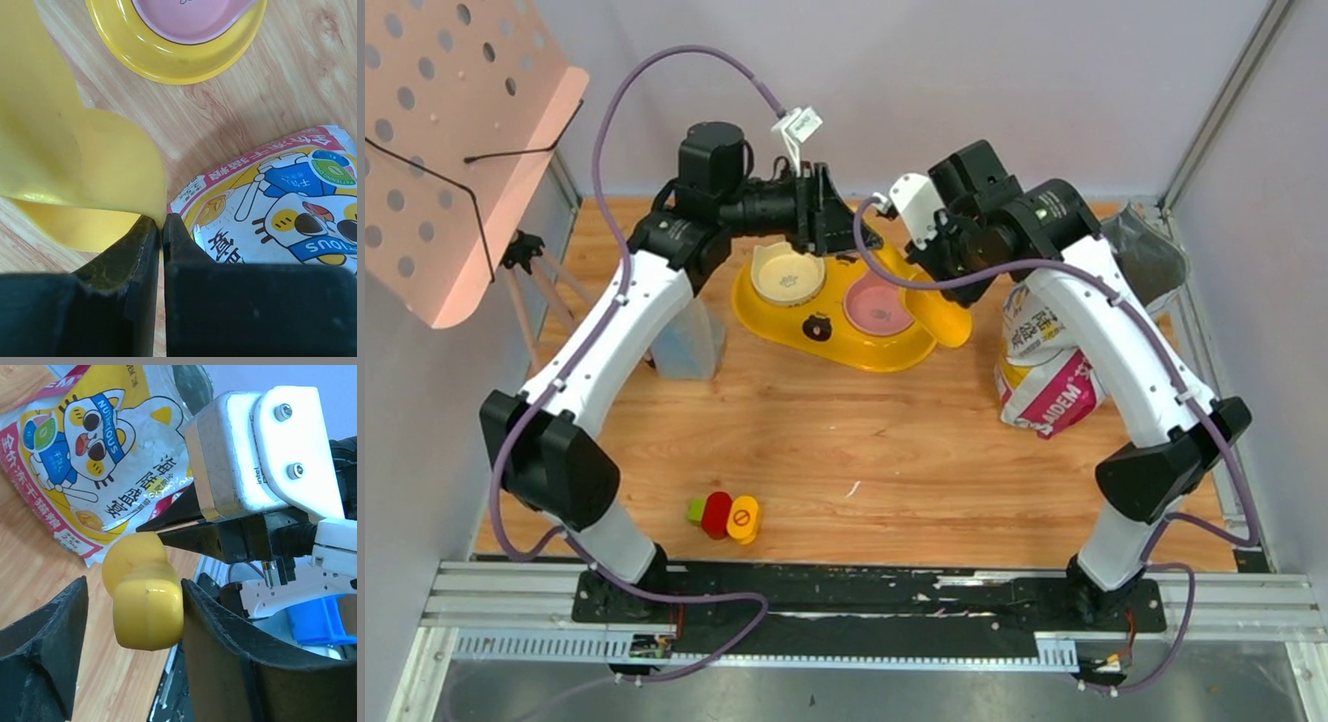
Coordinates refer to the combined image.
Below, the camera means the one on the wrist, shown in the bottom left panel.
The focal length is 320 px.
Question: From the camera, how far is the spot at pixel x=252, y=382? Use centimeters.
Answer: I'd say 65.5 cm.

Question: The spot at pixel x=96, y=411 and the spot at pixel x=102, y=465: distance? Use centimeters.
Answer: Somewhere around 7.1 cm.

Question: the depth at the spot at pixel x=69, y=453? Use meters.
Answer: About 0.392 m from the camera.

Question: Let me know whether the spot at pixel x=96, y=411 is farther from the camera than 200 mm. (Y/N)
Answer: Y

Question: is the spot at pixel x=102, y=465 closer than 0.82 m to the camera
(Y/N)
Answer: Y

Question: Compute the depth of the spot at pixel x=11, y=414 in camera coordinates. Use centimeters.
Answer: Depth: 42.7 cm.

